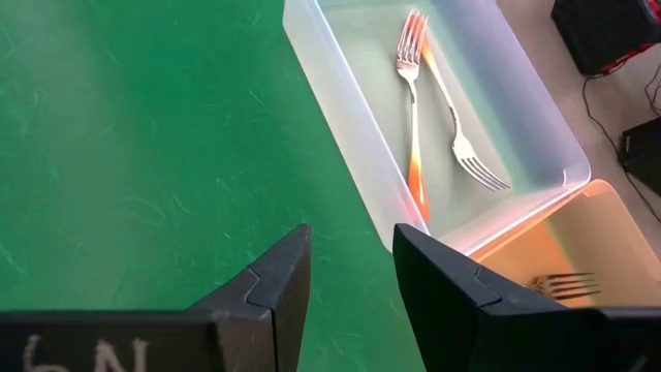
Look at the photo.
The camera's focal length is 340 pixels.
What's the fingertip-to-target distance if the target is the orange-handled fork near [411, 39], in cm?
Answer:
It's 29.7 cm.
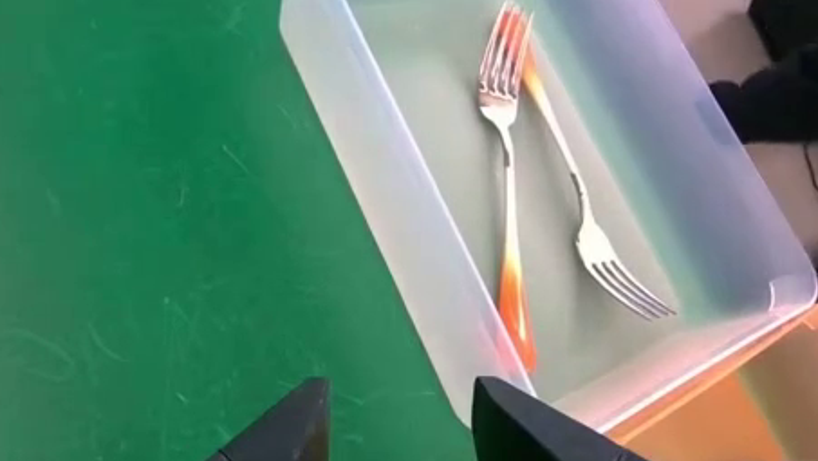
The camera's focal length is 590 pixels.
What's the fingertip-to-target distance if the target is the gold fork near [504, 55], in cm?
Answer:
It's 29.7 cm.
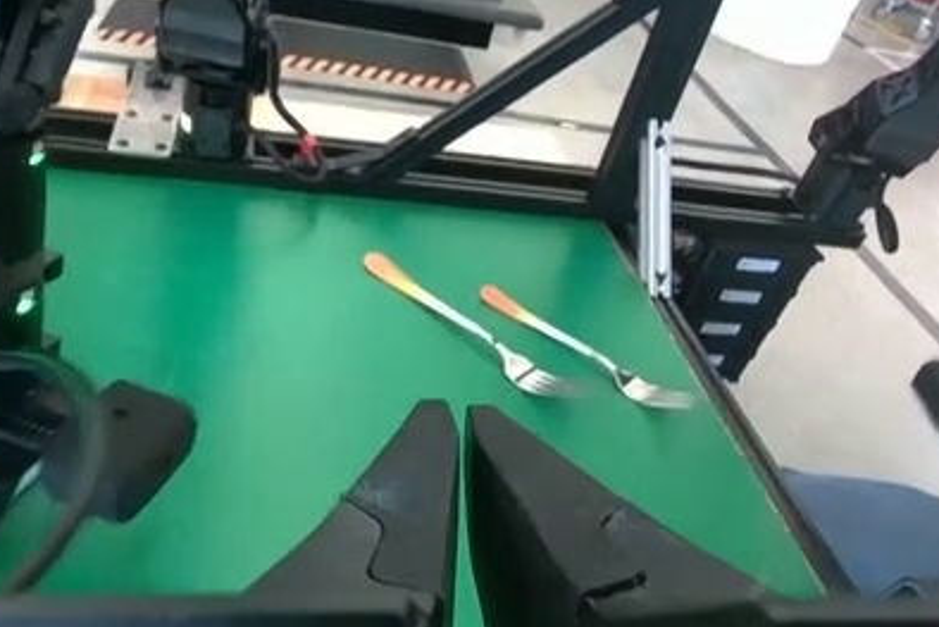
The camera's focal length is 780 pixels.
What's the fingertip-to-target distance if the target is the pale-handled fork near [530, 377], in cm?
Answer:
It's 42.0 cm.
